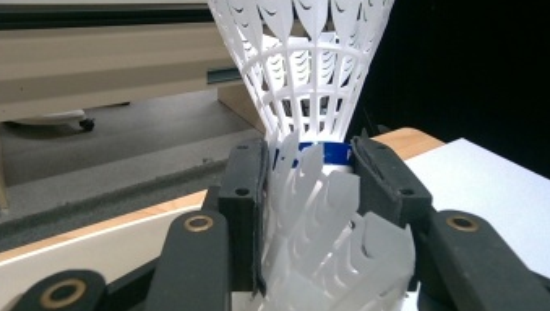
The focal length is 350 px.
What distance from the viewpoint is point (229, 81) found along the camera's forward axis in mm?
1542

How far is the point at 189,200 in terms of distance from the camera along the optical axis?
0.43m

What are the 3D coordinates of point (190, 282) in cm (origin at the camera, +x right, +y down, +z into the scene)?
(-1.3, 2.0, 5.6)

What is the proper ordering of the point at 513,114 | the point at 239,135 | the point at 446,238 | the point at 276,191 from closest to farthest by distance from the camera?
the point at 446,238
the point at 276,191
the point at 513,114
the point at 239,135

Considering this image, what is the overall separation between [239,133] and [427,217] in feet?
5.80

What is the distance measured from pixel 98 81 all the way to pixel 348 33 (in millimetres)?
1316

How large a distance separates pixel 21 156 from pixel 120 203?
55.4 centimetres

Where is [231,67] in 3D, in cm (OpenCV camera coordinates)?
(-18.9, -38.1, 150.5)

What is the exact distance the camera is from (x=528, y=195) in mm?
484

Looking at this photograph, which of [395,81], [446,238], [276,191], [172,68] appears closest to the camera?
[446,238]

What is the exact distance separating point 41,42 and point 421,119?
140.2 centimetres

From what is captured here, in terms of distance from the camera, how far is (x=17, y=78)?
1.07m

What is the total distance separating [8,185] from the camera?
4.246ft

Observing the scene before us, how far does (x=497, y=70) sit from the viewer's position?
3.786ft

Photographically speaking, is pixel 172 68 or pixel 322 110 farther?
pixel 172 68

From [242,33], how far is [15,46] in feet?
4.09

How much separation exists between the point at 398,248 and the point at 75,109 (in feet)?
4.50

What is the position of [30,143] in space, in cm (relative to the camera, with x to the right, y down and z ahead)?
(-109.7, -5.4, 155.1)

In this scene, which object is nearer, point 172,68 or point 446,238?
point 446,238

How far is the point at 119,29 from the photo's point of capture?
1173mm

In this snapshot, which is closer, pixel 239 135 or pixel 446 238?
pixel 446 238

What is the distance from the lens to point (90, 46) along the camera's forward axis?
3.760 ft

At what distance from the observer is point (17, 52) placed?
1.04 metres
